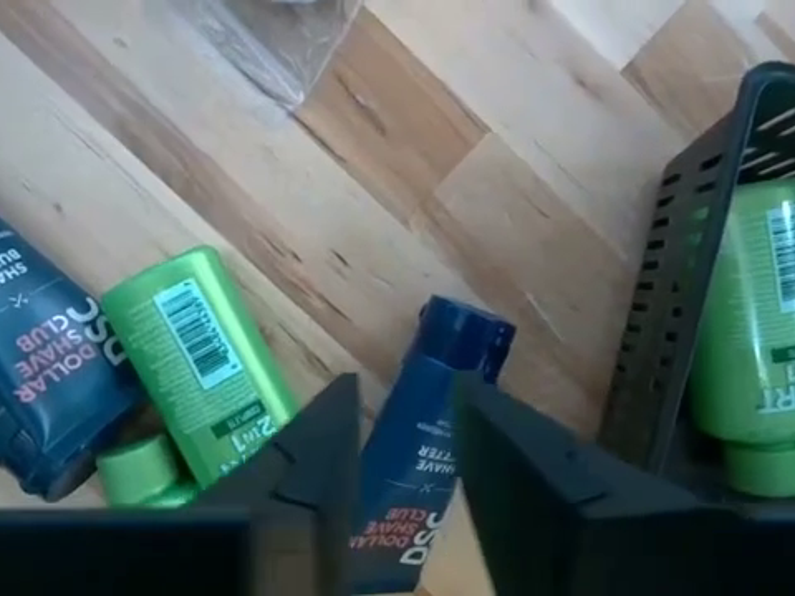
Prompt: Where is the black basket seen at (x=683, y=282) left-right relative to the gripper fingers, and how far, in cm? A rough figure will do.
Response: With respect to the gripper tips, the lateral displacement of the black basket seen at (x=683, y=282) is 8 centimeters to the right.

Prompt: How far in front of the end effector tip, along its axis, is the black basket seen at (x=683, y=282), in cm? A rough figure will do.
Response: Looking down the gripper's axis, the fingertips are behind the black basket seen at (x=683, y=282) by 4 centimeters.

Prompt: What's the remaining forward stroke to the navy tube seen at (x=421, y=434), in cm? A rough figure will do.
Response: For the fingertips to be even with the navy tube seen at (x=421, y=434), the arm must advance 4 centimeters.

Prompt: whats the distance gripper tips -> the green bottle seen at (x=769, y=338)
Report lengths in cm. A rough figure will do.
Response: The Euclidean distance from the gripper fingertips to the green bottle seen at (x=769, y=338) is 12 centimeters.

Prompt: up or down in the cam view to aim at the navy tube seen at (x=421, y=434)
Response: For the jaws to point directly at the navy tube seen at (x=421, y=434), the camera frame direction is down.

